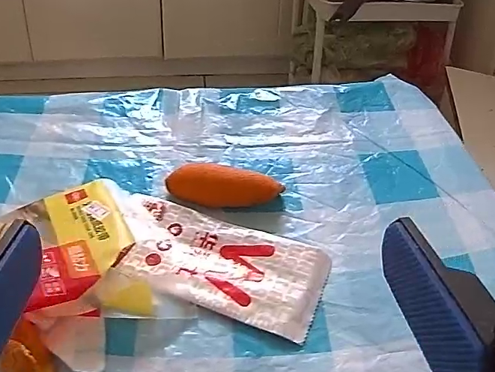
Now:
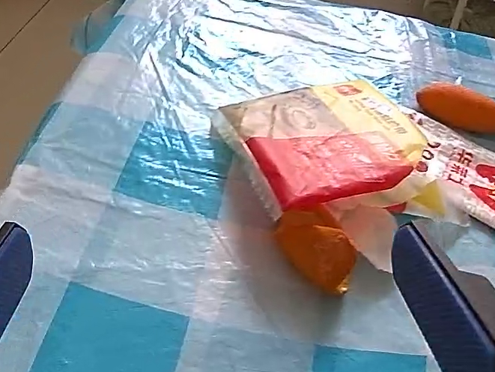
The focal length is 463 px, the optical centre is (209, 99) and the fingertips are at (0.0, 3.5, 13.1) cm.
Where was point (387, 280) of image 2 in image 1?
out of view
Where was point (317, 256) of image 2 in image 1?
[8, 364]
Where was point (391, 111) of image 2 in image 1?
[105, 214]
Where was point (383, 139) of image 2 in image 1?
[81, 249]
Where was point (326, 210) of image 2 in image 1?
[29, 321]
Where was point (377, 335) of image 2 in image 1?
out of view
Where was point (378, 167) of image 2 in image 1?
[63, 280]
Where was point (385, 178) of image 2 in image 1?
[67, 291]
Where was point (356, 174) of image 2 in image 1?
[41, 289]
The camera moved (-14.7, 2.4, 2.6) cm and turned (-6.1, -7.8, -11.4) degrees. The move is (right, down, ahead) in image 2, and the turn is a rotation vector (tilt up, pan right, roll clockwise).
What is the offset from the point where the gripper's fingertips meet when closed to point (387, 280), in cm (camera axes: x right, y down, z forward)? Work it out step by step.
In image 1: out of view, so can't triangulate
Depth ≈ 20.6 cm
Right of the camera ≈ 8.9 cm
Down from the camera ≈ 9.0 cm
From the fingertips = (right, down, depth) - fingertips = (8.9, 9.0, 20.6) - (0.0, 3.5, 13.1) = (8.9, 5.5, 7.5) cm
Would closing now pinch that exact spot? no
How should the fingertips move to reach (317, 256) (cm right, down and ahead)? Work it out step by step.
In image 1: (8, 364)
Lens distortion: too large to triangulate
Depth ≈ 19.3 cm
Right of the camera ≈ 4.8 cm
Down from the camera ≈ 7.0 cm
From the fingertips = (right, down, depth) - fingertips = (4.8, 7.0, 19.3) - (0.0, 3.5, 13.1) = (4.8, 3.5, 6.2) cm
Would closing now pinch that exact spot? no
